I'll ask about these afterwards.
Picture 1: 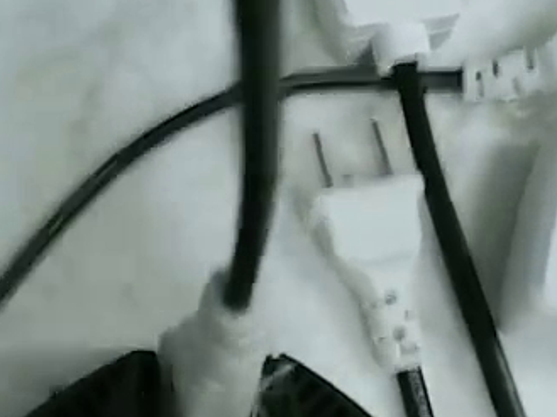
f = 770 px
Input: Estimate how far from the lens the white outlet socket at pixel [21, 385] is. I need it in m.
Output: About 0.135 meters.
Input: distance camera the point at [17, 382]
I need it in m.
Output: About 0.135 meters.
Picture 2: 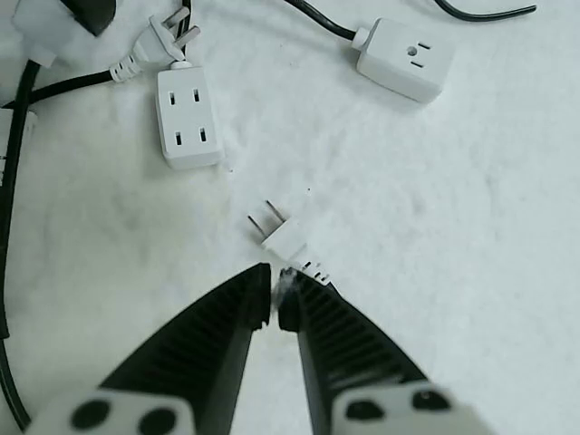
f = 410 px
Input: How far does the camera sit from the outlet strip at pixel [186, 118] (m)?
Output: About 0.205 meters.
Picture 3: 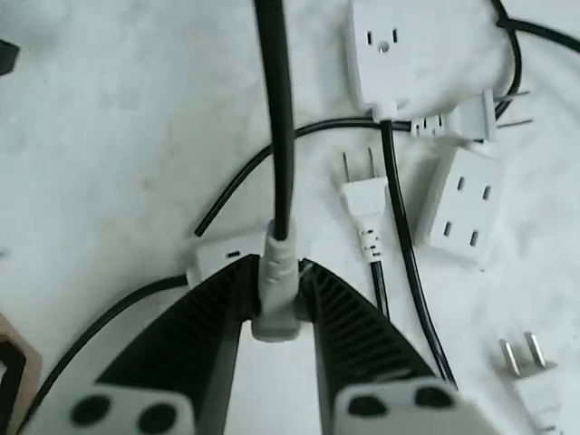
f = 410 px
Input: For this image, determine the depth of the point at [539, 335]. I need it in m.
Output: About 0.193 meters.
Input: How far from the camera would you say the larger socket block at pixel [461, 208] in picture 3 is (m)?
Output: About 0.185 meters.
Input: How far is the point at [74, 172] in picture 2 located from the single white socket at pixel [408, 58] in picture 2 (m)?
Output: About 0.185 meters.
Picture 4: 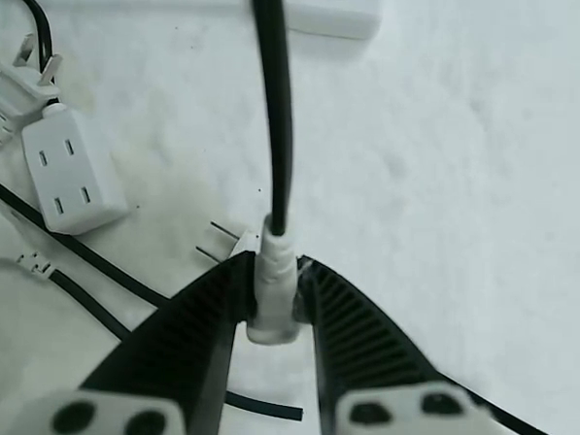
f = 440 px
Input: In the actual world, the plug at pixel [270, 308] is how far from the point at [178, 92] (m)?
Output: About 0.122 meters.
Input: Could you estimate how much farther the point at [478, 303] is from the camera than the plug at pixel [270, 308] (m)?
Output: About 0.069 meters.
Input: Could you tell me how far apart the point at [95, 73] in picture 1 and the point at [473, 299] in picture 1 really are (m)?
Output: About 0.086 meters.
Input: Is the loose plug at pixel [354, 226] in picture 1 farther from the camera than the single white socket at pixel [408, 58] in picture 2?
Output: Nope.
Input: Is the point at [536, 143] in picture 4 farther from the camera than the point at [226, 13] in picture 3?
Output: Nope.
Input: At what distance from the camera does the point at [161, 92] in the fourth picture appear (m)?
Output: About 0.202 meters.
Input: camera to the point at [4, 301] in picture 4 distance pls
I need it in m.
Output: About 0.198 meters.
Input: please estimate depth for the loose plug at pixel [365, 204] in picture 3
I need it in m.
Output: About 0.199 meters.
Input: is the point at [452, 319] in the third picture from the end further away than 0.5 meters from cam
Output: Nope.
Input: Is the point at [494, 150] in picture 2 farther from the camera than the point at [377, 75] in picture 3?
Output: Yep.
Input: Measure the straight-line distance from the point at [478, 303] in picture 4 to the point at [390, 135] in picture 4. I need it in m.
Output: About 0.082 meters.
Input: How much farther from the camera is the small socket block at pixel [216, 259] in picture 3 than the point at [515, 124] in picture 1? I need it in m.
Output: 0.038 meters.
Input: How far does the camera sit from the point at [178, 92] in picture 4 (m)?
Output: About 0.202 meters.
